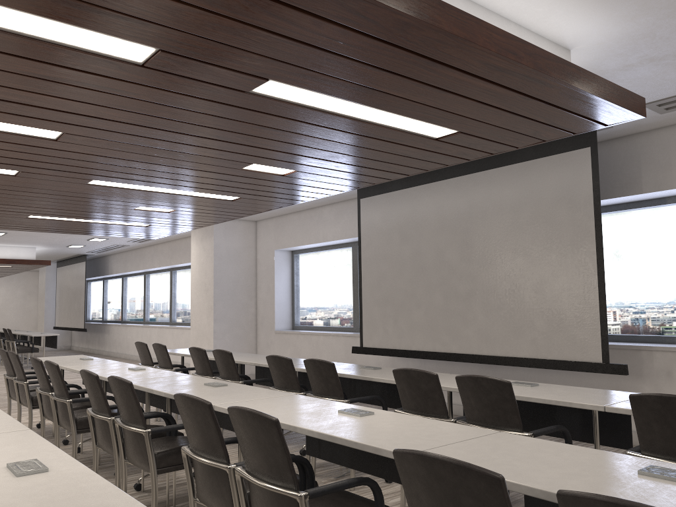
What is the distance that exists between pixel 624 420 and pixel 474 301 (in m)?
2.69

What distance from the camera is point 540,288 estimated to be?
18.4 feet

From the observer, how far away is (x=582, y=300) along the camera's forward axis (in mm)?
5267

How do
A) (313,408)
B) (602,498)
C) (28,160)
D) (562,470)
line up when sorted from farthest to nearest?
(28,160) → (313,408) → (562,470) → (602,498)

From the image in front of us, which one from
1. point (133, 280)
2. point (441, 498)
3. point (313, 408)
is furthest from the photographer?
point (133, 280)

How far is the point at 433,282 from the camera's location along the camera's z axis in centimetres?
664

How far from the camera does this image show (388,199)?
286 inches

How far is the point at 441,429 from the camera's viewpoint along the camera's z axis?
2584 millimetres

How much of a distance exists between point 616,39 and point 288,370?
3.29 metres

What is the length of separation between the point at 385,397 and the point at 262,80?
320cm

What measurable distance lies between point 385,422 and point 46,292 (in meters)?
19.5

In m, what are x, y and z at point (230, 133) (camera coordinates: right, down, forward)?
(-0.70, -0.78, 3.82)

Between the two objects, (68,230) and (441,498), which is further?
(68,230)

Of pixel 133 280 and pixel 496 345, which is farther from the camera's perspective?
pixel 133 280

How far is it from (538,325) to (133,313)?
44.7ft

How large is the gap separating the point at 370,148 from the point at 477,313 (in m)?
2.64

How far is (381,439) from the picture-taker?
2.41m

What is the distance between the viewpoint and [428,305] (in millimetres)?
6683

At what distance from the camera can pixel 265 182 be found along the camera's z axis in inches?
210

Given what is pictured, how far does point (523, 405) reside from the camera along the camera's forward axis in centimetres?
410

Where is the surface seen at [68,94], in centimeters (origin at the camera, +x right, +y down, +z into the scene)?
(-142, -84, 309)

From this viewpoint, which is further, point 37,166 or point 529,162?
point 529,162

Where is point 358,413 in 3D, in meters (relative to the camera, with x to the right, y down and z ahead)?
(0.10, 0.80, 2.93)
